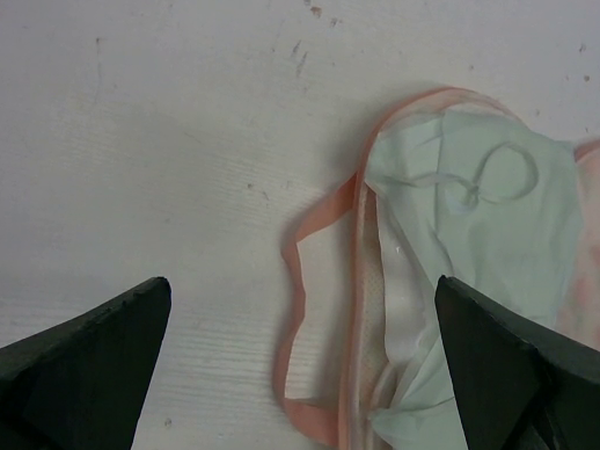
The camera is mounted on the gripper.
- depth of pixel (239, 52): 29.6 centimetres
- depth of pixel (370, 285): 30.8 centimetres
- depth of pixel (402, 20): 33.1 centimetres
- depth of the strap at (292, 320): 30.6 centimetres
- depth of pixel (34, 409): 8.2 centimetres
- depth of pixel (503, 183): 29.9 centimetres
